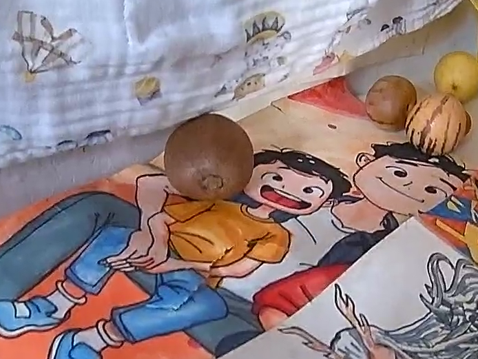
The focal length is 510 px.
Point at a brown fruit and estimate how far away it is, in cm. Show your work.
Position in the image: (210, 154)
Opposite edges: (164, 156), (253, 156)
Size in pixels = 253 − 164 = 89 px
Actual size ≈ 5.5 cm
Distance from the camera = focal length × actual size ÷ size in pixels = 510 × 5.5 ÷ 89 = 31.5 cm
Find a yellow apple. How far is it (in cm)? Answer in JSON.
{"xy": [459, 74], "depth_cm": 46.5}
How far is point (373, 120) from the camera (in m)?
0.415
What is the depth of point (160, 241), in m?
0.284
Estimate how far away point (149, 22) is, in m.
0.225
